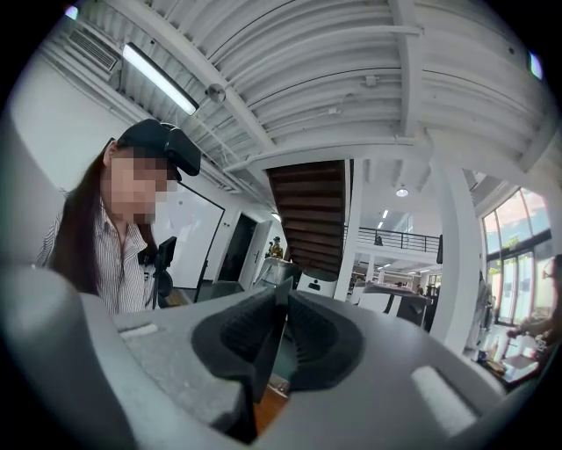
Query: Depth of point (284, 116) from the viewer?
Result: Approx. 1.34 m.
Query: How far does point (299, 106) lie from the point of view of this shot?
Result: Approx. 1.18 m.
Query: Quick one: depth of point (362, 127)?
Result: Approx. 1.13 m.
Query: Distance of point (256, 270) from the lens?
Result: Approx. 3.23 m.
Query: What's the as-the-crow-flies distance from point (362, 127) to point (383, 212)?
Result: Approx. 6.24 m.
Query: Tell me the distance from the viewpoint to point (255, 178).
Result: Approx. 2.37 m.
